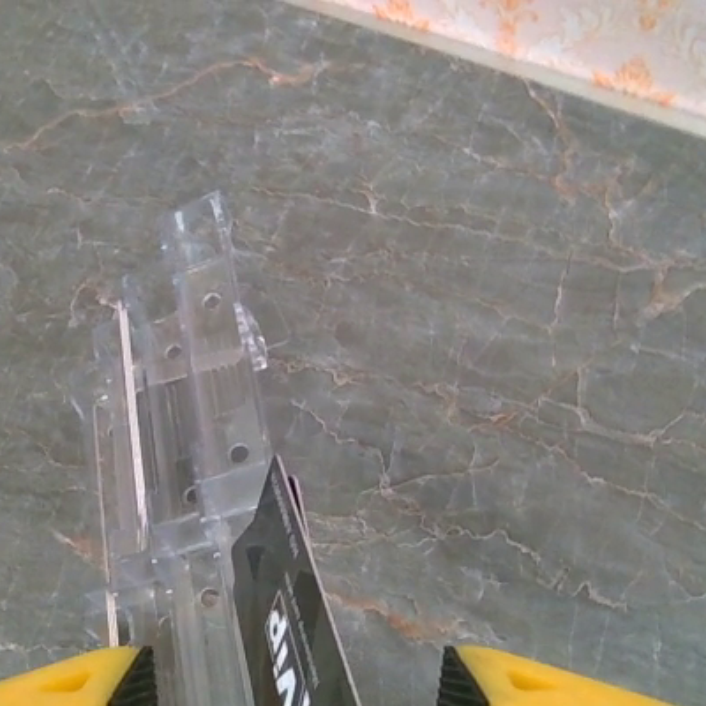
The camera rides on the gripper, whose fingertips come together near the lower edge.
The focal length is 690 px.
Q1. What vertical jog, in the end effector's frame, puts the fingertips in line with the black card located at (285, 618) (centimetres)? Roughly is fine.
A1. down 4 centimetres

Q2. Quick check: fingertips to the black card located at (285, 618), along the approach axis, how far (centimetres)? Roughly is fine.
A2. 6 centimetres

